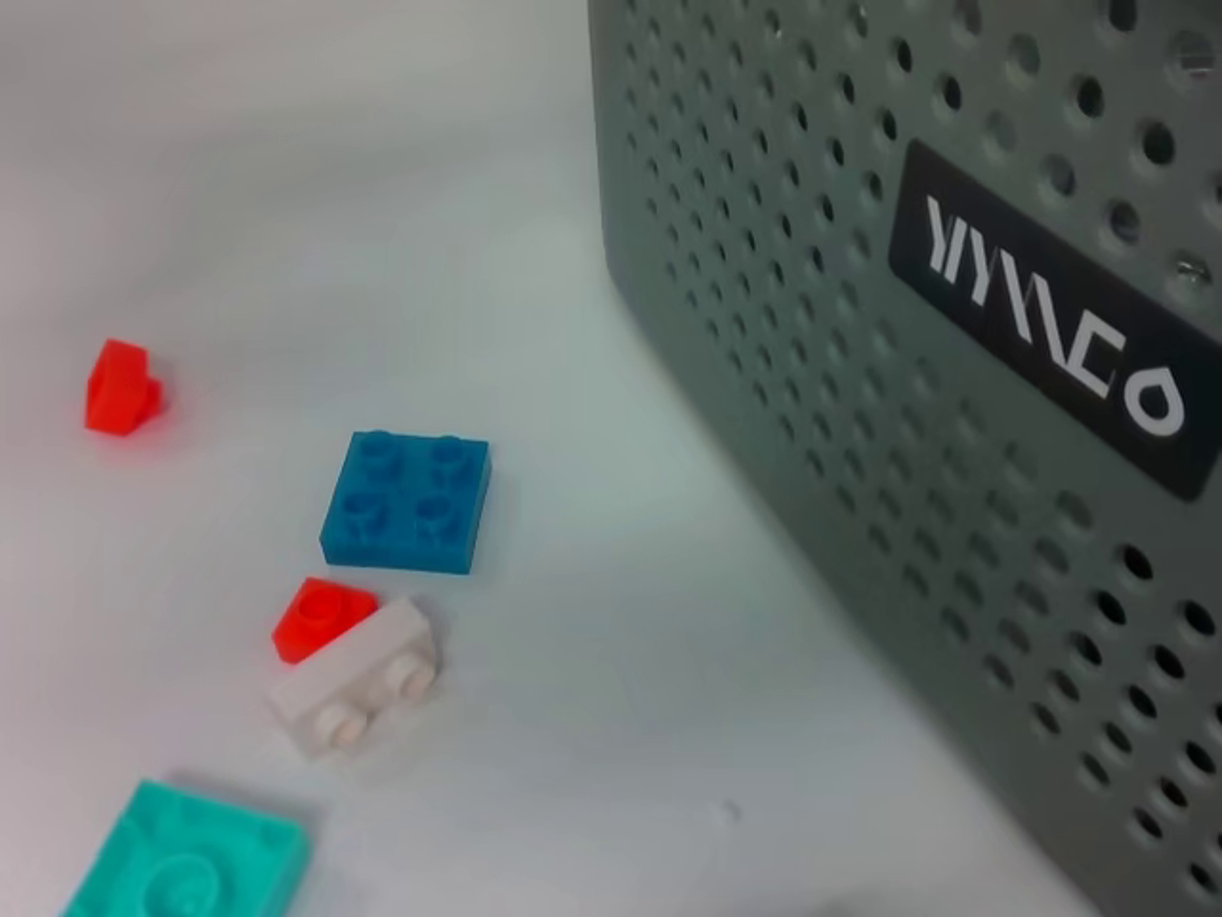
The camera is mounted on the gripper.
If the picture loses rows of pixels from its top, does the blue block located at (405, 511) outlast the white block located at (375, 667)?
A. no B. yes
A
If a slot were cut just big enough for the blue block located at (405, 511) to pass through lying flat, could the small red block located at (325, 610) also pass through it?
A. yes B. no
A
